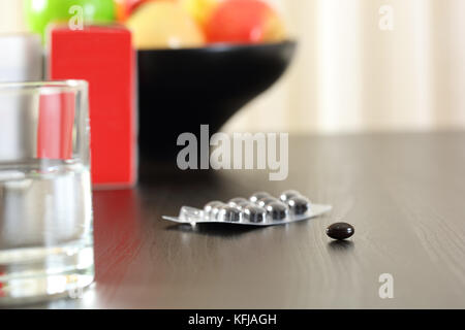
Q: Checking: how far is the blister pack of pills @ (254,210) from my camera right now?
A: 64.4 cm
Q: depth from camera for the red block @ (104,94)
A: 81.0 cm
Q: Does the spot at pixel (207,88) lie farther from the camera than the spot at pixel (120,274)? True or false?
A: true
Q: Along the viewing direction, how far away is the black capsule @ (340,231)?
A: 60.8 cm
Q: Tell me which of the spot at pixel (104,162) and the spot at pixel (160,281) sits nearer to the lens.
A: the spot at pixel (160,281)
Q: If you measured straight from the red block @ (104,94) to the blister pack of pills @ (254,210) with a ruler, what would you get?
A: 20.2 cm
